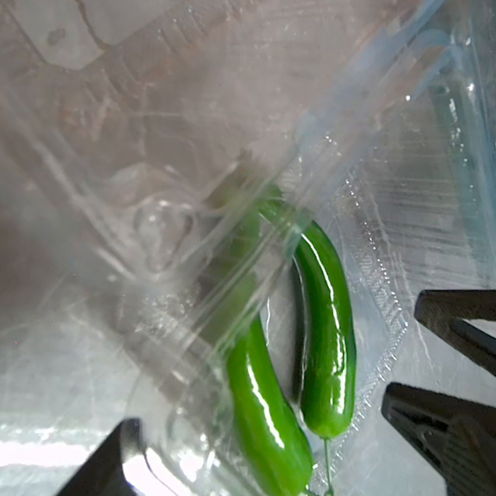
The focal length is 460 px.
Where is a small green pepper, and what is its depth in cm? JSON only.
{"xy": [275, 444], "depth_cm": 15.2}
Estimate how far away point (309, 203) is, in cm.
18.0
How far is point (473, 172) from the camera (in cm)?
28.3
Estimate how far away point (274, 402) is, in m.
0.153
